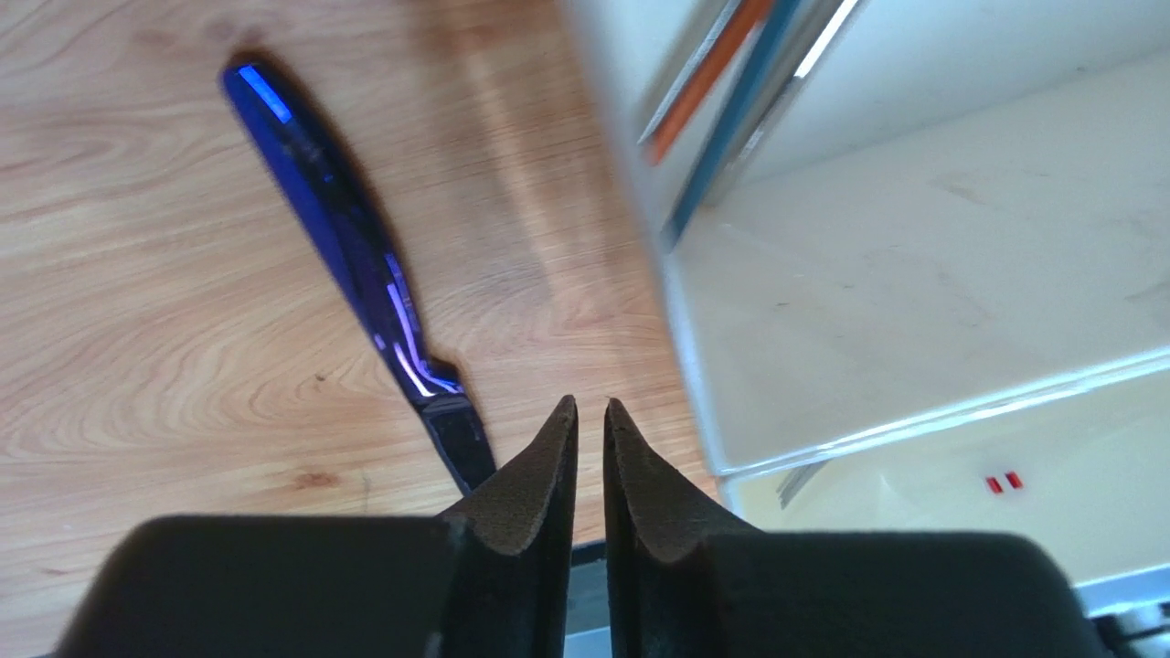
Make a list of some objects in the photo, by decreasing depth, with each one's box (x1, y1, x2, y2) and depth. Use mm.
dark blue knife: [221, 59, 496, 494], 125 mm
orange pencil: [648, 0, 775, 164], 117 mm

